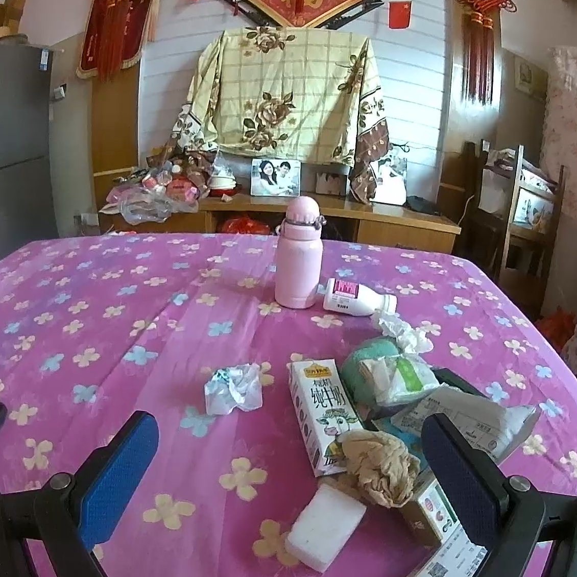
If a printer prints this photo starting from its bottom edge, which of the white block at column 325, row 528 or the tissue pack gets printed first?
The white block.
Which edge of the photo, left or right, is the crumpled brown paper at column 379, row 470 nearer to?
Right.
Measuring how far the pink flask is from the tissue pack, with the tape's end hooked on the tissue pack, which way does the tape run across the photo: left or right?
Left.
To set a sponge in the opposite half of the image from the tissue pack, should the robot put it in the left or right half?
Left.
